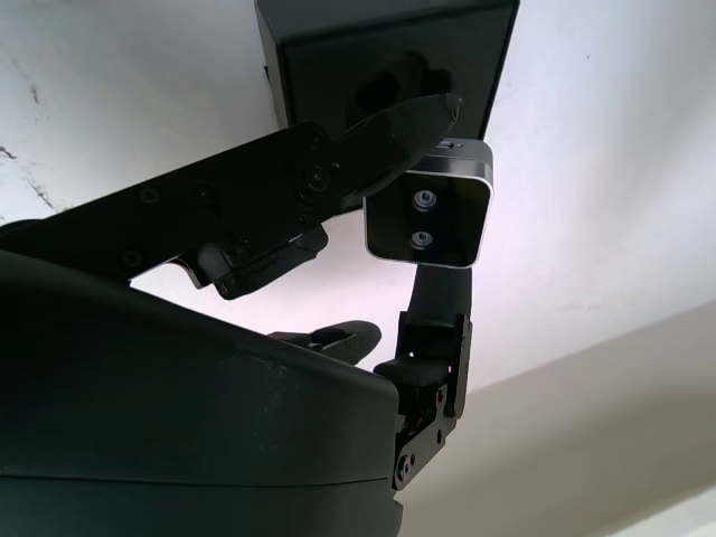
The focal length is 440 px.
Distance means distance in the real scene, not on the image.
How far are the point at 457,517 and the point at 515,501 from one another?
0.125 m

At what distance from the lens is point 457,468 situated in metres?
0.952

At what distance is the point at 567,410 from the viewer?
0.966 meters

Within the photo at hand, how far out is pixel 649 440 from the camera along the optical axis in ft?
3.051

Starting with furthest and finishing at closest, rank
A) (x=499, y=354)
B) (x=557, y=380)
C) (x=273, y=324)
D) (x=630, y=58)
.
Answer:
(x=557, y=380)
(x=499, y=354)
(x=273, y=324)
(x=630, y=58)

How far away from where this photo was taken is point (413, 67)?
0.518ft

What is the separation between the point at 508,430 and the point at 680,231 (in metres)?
0.637

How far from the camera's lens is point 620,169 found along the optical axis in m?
0.334

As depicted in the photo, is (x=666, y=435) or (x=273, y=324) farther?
(x=666, y=435)

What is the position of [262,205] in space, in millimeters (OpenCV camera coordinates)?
(-20, -12, 84)

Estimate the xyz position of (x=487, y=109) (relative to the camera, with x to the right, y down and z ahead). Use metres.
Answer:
(0.051, -0.068, 0.186)

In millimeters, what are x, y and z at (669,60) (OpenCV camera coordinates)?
(180, -124, 259)

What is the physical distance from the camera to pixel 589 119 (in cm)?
27.5

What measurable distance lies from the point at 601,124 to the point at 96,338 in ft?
1.029

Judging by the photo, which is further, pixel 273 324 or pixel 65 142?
pixel 273 324

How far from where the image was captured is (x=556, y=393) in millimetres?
932

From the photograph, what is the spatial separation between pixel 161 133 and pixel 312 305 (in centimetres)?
18.1

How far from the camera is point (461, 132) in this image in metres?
0.192

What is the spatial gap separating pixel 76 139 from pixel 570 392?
3.328ft

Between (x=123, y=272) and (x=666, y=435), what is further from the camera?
(x=666, y=435)

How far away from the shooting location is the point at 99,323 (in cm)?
5.0

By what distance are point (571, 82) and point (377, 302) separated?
0.687 feet

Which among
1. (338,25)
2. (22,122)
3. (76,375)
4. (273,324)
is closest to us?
(76,375)
